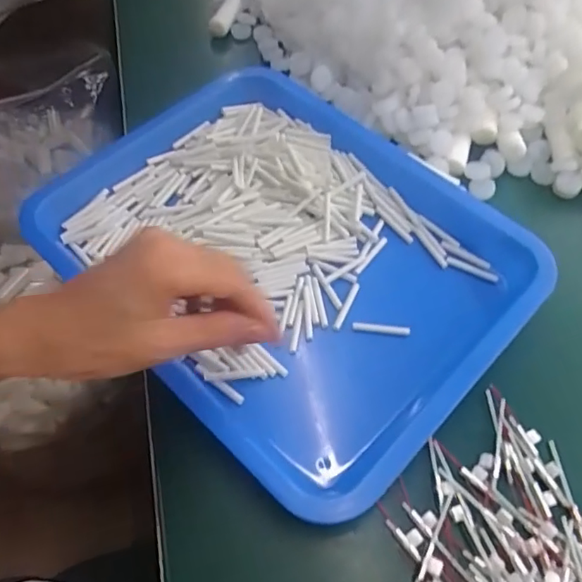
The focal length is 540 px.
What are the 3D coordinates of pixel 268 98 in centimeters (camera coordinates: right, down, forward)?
(-2.0, -17.5, 49.0)

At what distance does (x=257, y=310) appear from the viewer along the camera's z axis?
28.0 centimetres

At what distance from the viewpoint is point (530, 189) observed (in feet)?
1.53

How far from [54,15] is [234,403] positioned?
2.661ft

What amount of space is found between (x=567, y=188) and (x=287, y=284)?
0.25 m

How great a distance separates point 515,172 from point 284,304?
0.24 meters

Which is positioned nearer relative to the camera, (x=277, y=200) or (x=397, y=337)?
(x=397, y=337)

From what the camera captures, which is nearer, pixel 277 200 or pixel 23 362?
pixel 23 362

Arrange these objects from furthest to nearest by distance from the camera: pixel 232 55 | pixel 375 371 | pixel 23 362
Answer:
1. pixel 232 55
2. pixel 375 371
3. pixel 23 362

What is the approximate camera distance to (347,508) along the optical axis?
0.962 feet

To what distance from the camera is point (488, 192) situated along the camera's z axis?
45.7cm

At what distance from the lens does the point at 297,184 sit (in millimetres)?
431

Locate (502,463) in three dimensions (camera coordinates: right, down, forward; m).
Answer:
(0.131, 0.107, 0.335)

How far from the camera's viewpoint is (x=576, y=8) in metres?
0.47

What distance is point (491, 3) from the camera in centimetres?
48.4

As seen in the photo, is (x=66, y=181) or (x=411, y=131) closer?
(x=66, y=181)

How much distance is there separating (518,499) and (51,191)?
38.6 cm

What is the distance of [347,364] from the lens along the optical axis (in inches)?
14.70

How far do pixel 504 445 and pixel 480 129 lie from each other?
0.885 feet

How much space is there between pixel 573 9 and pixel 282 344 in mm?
389

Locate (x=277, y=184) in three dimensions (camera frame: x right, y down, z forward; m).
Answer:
(-0.011, -0.085, 0.435)

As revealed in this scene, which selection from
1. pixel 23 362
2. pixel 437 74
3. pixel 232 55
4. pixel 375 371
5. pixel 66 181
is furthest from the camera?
pixel 232 55

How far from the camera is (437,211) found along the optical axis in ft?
1.41
